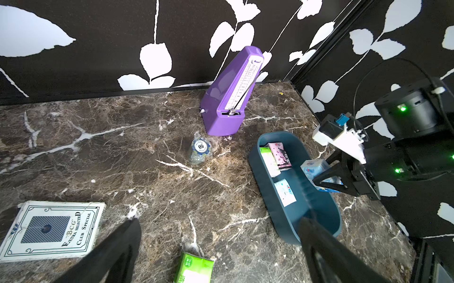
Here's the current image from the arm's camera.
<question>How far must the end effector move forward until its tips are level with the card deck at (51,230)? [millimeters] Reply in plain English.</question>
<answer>Along the tool axis, the card deck at (51,230) sits beyond the tool tip by 74 mm.</answer>
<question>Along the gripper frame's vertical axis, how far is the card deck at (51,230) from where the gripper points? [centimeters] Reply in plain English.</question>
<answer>The up/down offset of the card deck at (51,230) from the tool axis, in the gripper's frame, is 11.2 cm down.</answer>
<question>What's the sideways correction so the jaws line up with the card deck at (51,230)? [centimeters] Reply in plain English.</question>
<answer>With respect to the gripper tips, the lateral displacement of the card deck at (51,230) is 22.8 cm to the left.</answer>
